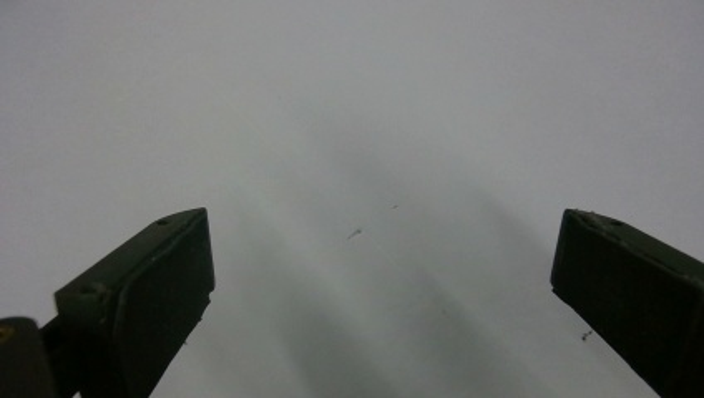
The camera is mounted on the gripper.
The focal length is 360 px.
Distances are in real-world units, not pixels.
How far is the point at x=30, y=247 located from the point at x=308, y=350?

Approximately 11.2 centimeters

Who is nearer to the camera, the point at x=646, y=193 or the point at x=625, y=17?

The point at x=646, y=193

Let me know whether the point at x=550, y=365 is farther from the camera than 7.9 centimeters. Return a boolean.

True

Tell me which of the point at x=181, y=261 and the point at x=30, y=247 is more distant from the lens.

The point at x=30, y=247

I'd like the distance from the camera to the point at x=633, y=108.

Approximately 16.6 centimeters

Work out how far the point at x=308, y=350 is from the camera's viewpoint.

Approximately 12.1 centimeters

